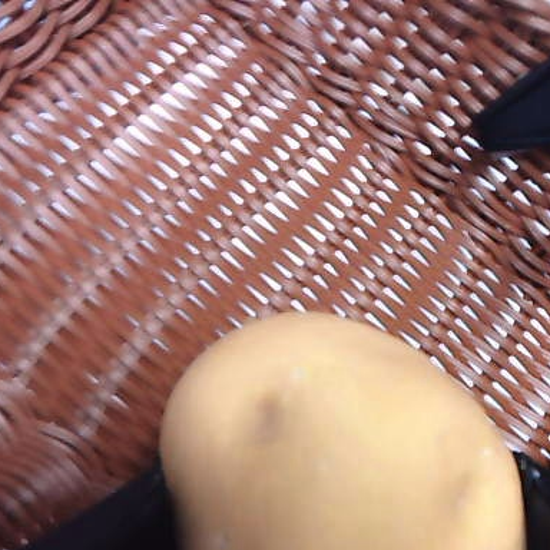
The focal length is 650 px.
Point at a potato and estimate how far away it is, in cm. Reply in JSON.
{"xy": [343, 480], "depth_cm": 9.7}
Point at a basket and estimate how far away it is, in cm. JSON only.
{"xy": [259, 143], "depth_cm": 19.8}
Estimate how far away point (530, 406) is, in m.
0.207
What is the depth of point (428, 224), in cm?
21.3
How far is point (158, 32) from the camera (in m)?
0.193
